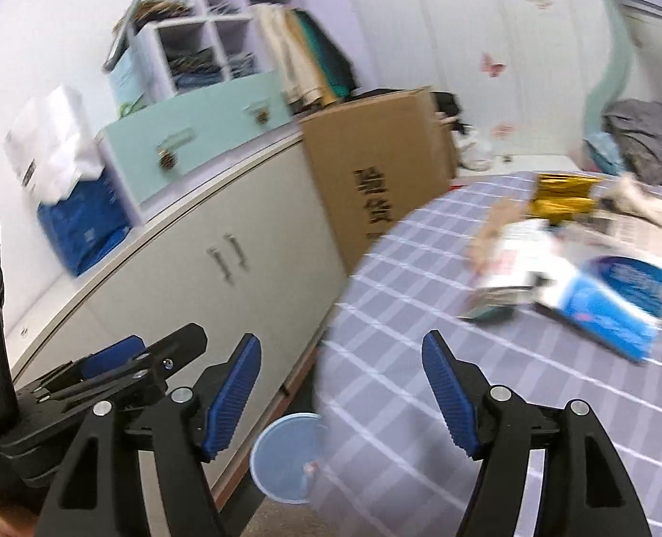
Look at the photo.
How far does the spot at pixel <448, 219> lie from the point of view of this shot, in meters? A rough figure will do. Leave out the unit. 0.35
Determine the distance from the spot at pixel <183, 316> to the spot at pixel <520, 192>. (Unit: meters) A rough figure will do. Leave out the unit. 0.75
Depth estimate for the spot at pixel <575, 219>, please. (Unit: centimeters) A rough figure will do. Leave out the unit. 23
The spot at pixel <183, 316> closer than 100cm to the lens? Yes
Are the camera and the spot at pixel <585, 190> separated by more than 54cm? No
